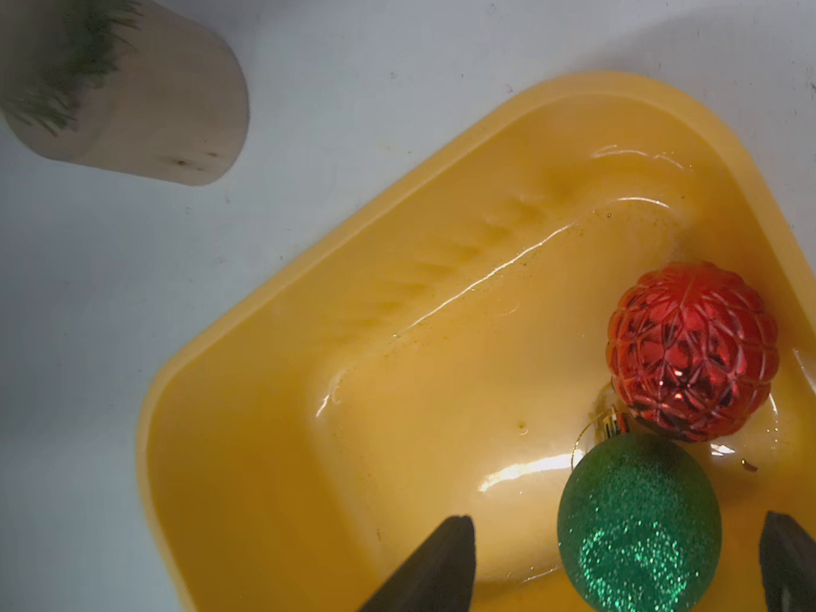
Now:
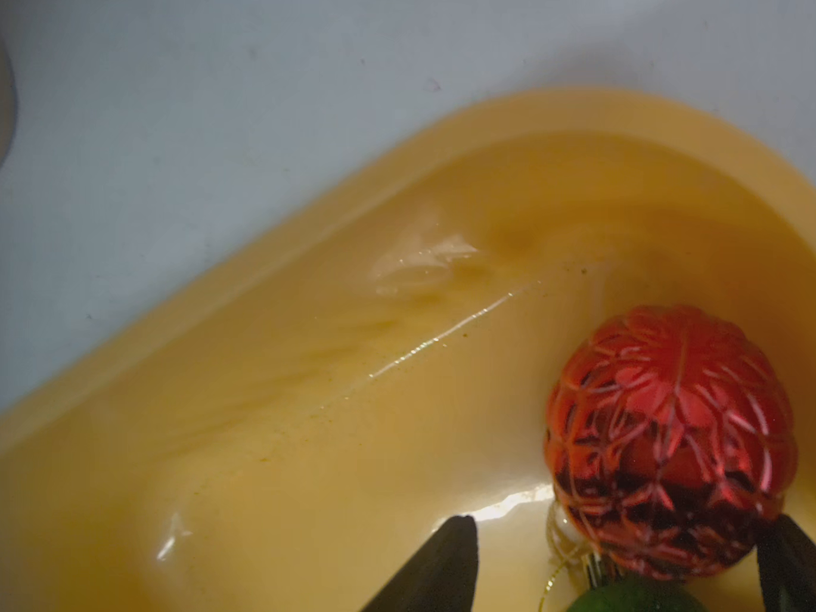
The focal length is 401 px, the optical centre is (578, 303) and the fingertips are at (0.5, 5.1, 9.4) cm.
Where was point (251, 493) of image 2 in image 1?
[374, 378]
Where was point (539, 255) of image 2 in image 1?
[576, 201]
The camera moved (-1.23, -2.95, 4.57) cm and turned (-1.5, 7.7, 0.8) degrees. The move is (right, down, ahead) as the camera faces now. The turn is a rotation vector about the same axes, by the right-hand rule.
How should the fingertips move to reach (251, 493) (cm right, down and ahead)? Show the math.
Match in image 1: (374, 378)
Lens distortion: small
With the camera's turn undone = (374, 378) rotated by (1.5, -7.7, -0.8) degrees = (303, 376)
Disparity in y = 376 − 493 = -117 px
Pixels from centre = 376 − 303 = 73 px
Depth = (focal length × move down − pixels from centre × move ahead) / disparity = (401 × (-2.95) − 73 × 4.57) / (-117) = (-1182.95 − 333.61) / (-117) = -1516.56 / (-117) = 13.0 cm
Right of the camera ≈ -10.7 cm
Down from the camera ≈ 5.7 cm
Offset = (right, down, depth) − fingertips = (-10.7, 5.7, 13.0) − (0.5, 5.1, 9.4) = (-11.2, 0.6, 3.6) cm
Between the fingers? no
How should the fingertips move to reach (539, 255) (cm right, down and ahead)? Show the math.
Match in image 1: (576, 201)
Lens distortion: small, but non-square pixels can throw off triangulation
Depth by eye ≈ 11.8 cm
Right of the camera = (x − centre x) × depth / focal length = (539 − 578) × 11.8 / 401 = -1.1 cm
Down from the camera = (y − centre y) × depth / focal length = (255 − 303) × 11.8 / 401 = -1.4 cm
Offset = (right, down, depth) − fingertips = (-1.1, -1.4, 11.8) − (0.5, 5.1, 9.4) = (-1.6, -6.5, 2.4) cm
Between the fingers? no
